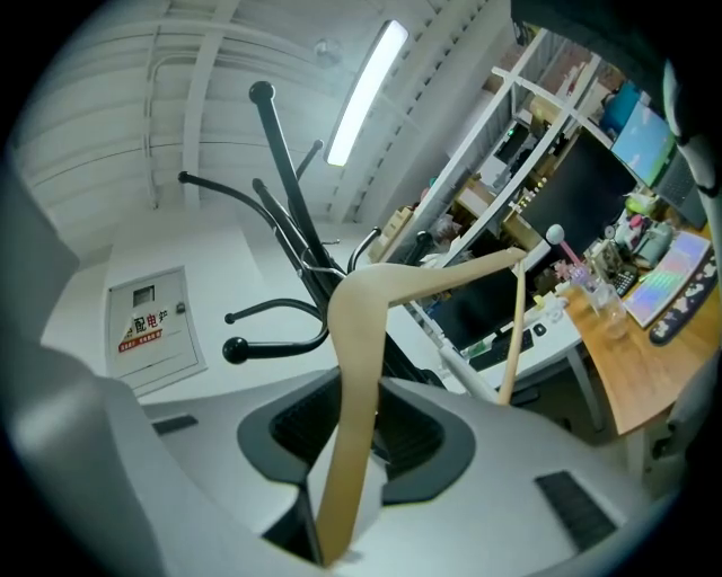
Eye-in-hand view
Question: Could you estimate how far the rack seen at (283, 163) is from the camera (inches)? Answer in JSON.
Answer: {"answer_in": 4.7}

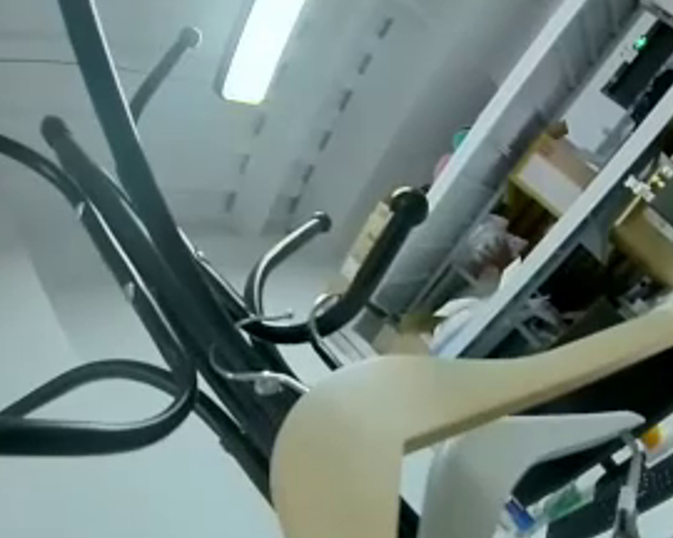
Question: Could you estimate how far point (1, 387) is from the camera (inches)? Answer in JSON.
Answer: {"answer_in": 25.9}

